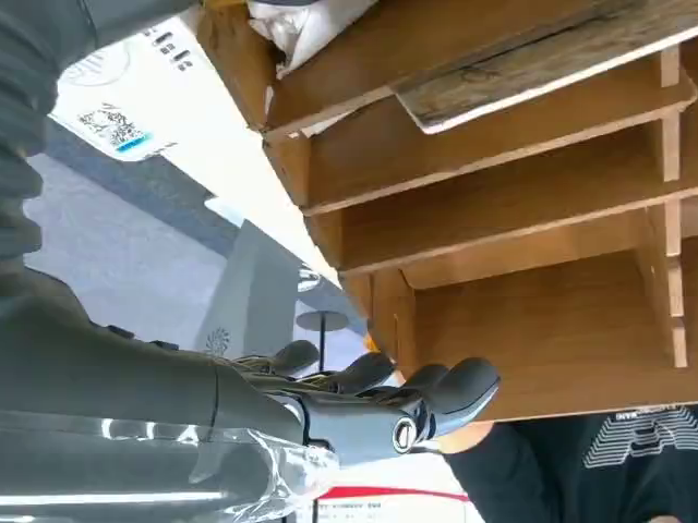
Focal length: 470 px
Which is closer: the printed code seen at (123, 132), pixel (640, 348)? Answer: pixel (640, 348)
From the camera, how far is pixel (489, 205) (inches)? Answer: 5.9 inches
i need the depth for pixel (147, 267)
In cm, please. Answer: 196.3 centimeters
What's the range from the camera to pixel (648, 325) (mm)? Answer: 179 millimeters
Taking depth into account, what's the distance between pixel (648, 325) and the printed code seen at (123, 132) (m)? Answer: 0.229 meters
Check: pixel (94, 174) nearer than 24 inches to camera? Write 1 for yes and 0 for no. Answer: 0
